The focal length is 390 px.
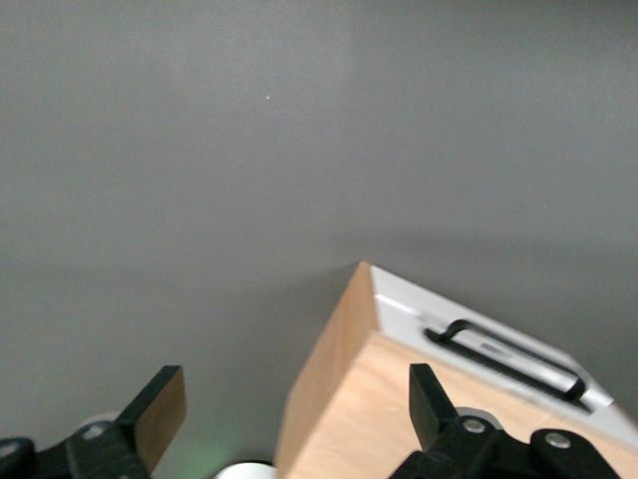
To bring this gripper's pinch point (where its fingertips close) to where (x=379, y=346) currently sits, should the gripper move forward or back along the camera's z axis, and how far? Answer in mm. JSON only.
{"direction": "forward", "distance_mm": 184}

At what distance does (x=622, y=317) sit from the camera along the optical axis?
0.552 metres

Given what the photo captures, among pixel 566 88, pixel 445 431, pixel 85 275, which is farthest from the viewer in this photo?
pixel 85 275

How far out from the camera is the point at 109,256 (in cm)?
56.9

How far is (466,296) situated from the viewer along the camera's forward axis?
21.90 inches

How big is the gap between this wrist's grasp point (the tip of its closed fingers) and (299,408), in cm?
36.8

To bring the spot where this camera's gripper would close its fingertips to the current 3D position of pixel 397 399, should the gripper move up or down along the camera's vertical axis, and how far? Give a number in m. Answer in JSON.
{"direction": "down", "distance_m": 0.084}

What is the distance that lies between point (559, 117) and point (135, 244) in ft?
1.967

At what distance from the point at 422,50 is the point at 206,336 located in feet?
1.647

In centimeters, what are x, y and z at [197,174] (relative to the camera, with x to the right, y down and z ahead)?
(-17.0, -9.5, 52.7)

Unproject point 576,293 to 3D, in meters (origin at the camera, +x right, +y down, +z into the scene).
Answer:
(0.363, 0.071, 0.546)

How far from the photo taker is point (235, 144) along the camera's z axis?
1.683 ft

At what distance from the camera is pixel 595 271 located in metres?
0.535

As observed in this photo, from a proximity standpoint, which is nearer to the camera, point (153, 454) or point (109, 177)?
point (153, 454)

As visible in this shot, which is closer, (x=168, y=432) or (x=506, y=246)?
(x=168, y=432)

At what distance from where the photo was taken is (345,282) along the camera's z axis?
56.0 cm

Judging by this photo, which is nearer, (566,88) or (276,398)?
(566,88)

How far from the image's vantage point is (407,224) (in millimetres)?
531

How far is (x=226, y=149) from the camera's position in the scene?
0.515 metres

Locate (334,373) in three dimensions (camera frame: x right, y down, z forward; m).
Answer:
(0.013, 0.137, 0.409)

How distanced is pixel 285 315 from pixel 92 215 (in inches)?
12.42

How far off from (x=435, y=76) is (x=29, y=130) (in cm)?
54.4

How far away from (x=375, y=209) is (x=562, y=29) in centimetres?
30.6

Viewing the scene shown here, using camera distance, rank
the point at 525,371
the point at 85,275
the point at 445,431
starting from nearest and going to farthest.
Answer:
the point at 445,431 < the point at 525,371 < the point at 85,275

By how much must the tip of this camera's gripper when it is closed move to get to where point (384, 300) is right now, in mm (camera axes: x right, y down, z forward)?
(80, 2, 269)

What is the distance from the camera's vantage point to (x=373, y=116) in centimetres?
49.3

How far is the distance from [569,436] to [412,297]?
0.391 metres
